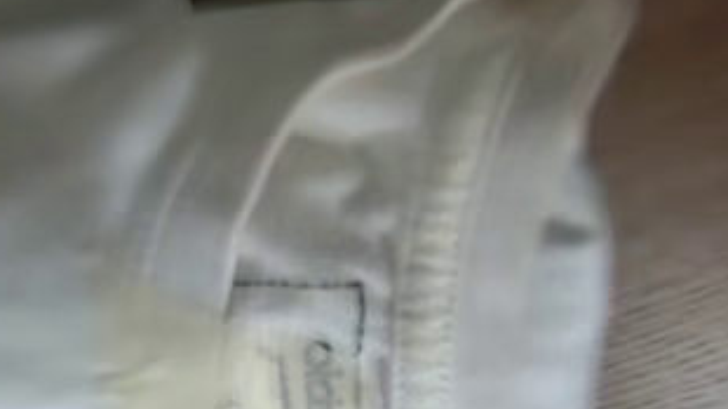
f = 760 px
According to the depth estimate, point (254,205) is 192 millimeters from the camera.
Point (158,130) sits 192 millimeters from the camera.
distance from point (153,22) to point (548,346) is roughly 135 millimeters
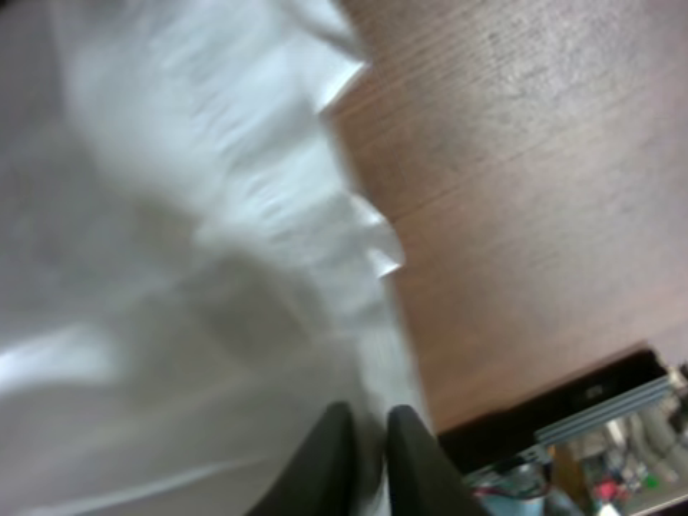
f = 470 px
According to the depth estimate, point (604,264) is 218 millimeters from the camera.
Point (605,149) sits 161 millimeters from the camera.
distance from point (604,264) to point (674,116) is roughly 81 millimeters
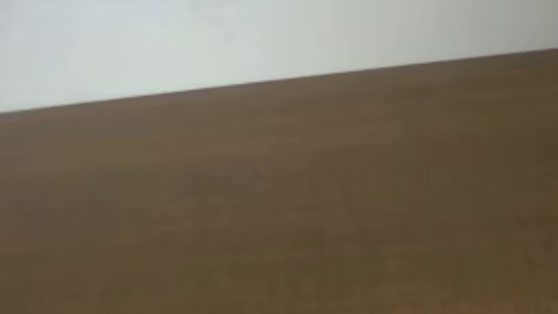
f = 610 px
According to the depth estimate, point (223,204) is 443 millimeters from the camera.
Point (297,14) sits 594 millimeters from the camera.
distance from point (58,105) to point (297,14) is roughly 276 millimeters
